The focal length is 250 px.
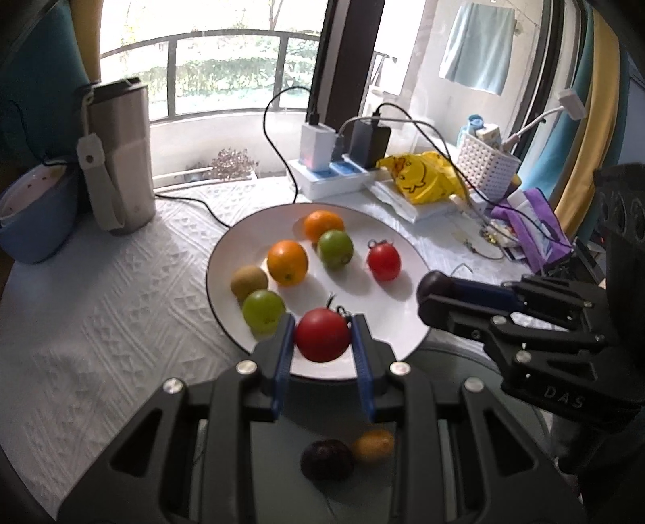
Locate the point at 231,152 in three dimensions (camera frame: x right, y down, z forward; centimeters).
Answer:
(-56.7, -68.7, 140.4)

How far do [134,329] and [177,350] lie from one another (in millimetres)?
44

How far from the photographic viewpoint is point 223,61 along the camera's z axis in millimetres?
1142

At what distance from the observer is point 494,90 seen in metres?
0.893

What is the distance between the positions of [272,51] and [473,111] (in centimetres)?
140.0

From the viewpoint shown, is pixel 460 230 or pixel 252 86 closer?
pixel 460 230

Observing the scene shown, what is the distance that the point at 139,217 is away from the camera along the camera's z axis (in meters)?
0.214

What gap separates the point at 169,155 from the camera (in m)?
1.323

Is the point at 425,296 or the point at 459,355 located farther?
the point at 459,355

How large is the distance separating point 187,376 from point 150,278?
0.098 metres

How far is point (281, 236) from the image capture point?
0.231 m

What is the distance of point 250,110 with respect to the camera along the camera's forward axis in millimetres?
1445

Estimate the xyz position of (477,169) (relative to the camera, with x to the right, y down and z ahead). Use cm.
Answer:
(27.0, -15.8, 34.3)

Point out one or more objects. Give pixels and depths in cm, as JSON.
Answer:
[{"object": "small red tomato", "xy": [384, 262], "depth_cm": 20.1}, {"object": "round grey mat", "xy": [452, 363], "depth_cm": 16.9}, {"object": "yellow bag", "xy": [423, 177], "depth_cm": 28.4}, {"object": "small yellow fruit", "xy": [373, 446], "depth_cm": 10.4}, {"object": "brown kiwi", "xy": [249, 282], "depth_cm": 16.8}, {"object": "white plate", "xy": [403, 323], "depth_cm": 17.8}]

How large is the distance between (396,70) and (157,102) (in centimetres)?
185.1

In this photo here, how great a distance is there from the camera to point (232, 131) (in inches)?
55.76

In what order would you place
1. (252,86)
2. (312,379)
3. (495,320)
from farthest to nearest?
(252,86)
(312,379)
(495,320)

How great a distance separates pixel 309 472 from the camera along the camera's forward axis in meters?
0.093
